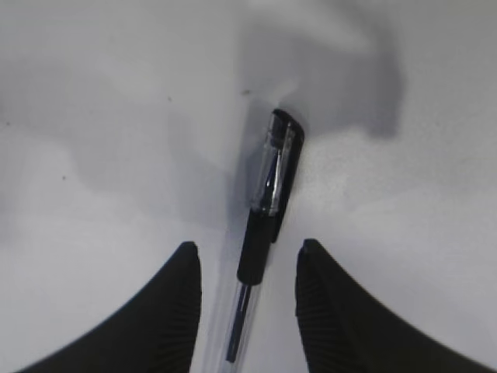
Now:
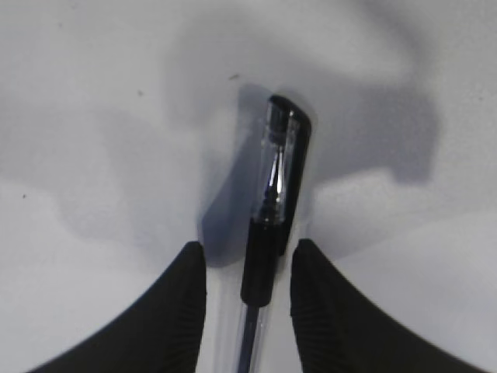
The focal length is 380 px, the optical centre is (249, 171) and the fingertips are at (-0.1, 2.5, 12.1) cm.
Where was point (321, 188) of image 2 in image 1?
[307, 187]
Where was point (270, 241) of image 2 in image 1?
[265, 228]
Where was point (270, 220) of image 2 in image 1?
[267, 209]
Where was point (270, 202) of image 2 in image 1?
[268, 195]
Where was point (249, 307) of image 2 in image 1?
[244, 285]
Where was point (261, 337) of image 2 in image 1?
[251, 315]
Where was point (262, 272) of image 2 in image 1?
[257, 256]
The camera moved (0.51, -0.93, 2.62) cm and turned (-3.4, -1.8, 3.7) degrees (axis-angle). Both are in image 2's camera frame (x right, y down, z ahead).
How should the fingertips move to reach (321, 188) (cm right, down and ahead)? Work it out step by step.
In image 1: (307, 187)
Lens distortion: small
With the camera's turn undone = (307, 187) rotated by (3.4, 1.8, -3.7) degrees = (319, 160)
Shift in y = 160 - 188 = -28 px
Pixels from centre = 160 - 171 = -11 px
Depth = (focal length * move down - pixels from centre * move ahead) / shift = (380 * (-0.93) - (-11) * 2.62) / (-28) = (-353.4 - (-28.82)) / (-28) = -324.58 / (-28) = 11.6 cm
Right of the camera = (x - centre x) * depth / focal length = (321 - 249) * 11.6 / 380 = 2.2 cm
Down from the camera = (y - centre y) * depth / focal length = (188 - 171) * 11.6 / 380 = 0.5 cm
Offset = (right, down, depth) - fingertips = (2.2, 0.5, 11.6) - (-0.1, 2.5, 12.1) = (2.3, -2.0, -0.5) cm
Would the fingertips close on that exact spot? no
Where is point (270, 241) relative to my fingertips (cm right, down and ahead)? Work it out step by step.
In image 1: (265, 228)
Lens distortion: small
With the camera's turn undone = (265, 228) rotated by (3.4, 1.8, -3.7) degrees = (280, 204)
Shift in y = 204 - 241 = -37 px
Pixels from centre = 204 - 171 = 33 px
Depth = (focal length * move down - pixels from centre * move ahead) / shift = (380 * (-0.93) - 33 * 2.62) / (-37) = (-353.4 - 86.46) / (-37) = -439.86 / (-37) = 11.9 cm
Right of the camera = (x - centre x) * depth / focal length = (270 - 249) * 11.9 / 380 = 0.7 cm
Down from the camera = (y - centre y) * depth / focal length = (241 - 171) * 11.9 / 380 = 2.2 cm
Offset = (right, down, depth) - fingertips = (0.7, 2.2, 11.9) - (-0.1, 2.5, 12.1) = (0.8, -0.3, -0.2) cm
Would the fingertips close on that exact spot? yes
